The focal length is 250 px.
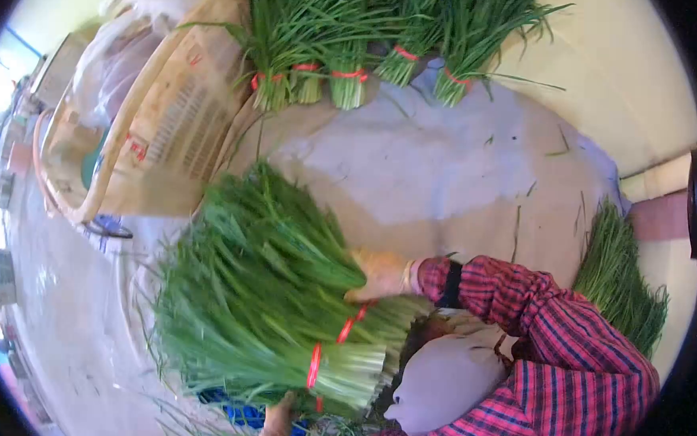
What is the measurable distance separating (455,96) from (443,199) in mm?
266

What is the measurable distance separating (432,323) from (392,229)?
24.1cm

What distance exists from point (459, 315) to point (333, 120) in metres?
0.552

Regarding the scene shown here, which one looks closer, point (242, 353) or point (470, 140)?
point (242, 353)

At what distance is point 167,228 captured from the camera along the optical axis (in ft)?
1.259

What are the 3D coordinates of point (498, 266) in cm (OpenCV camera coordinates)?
(21.6, 7.3, 30.2)

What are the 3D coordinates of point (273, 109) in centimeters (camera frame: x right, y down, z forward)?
(-18.1, -26.5, 54.1)

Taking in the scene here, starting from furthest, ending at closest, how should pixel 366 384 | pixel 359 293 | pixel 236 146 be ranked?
pixel 236 146
pixel 359 293
pixel 366 384

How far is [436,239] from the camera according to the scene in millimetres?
526

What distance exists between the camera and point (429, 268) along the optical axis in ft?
1.151

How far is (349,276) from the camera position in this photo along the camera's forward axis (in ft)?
1.384

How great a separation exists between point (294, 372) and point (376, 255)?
232mm

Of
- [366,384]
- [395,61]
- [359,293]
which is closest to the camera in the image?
[366,384]

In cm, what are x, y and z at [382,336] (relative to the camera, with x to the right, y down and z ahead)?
(5.7, 19.0, 36.2)

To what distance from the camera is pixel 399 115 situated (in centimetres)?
55.3

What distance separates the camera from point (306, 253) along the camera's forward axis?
417 mm

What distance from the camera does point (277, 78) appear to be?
0.466 m

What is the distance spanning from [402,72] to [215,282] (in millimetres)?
613

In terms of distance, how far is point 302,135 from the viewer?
0.550 metres

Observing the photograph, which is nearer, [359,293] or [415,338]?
[359,293]

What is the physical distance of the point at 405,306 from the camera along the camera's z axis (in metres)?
0.417

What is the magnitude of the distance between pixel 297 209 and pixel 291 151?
0.152 metres
